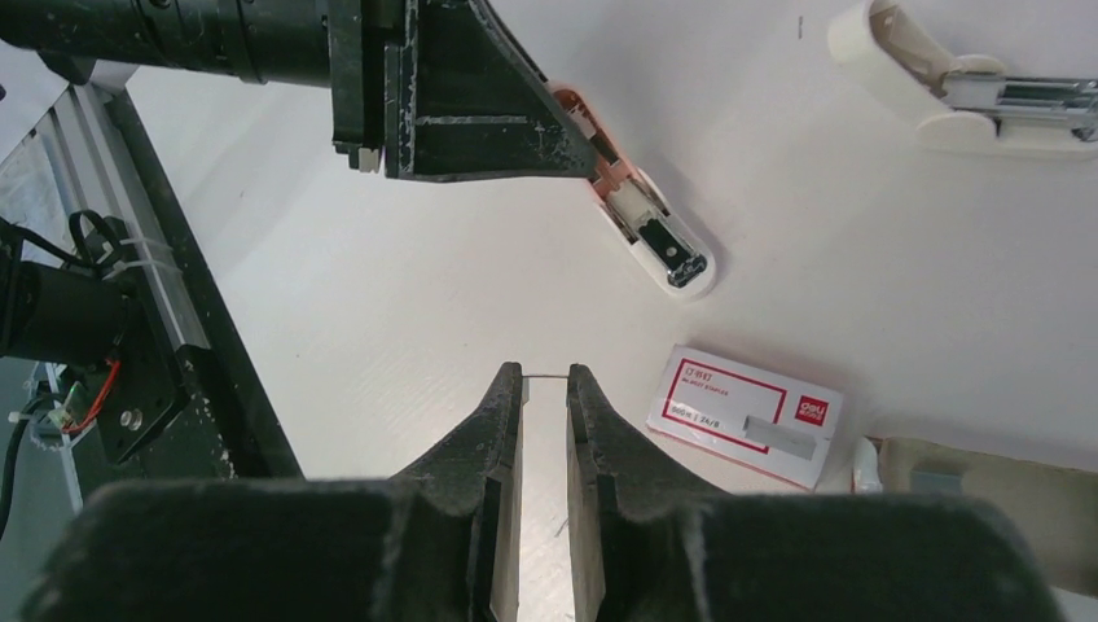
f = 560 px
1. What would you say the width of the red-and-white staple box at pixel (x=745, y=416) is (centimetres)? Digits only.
4
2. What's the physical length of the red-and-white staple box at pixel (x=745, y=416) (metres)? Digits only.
0.07
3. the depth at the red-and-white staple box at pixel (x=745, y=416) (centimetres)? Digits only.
22
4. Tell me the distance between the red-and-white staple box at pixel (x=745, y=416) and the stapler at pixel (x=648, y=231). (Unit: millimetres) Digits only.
90
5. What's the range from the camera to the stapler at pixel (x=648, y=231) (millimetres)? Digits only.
250
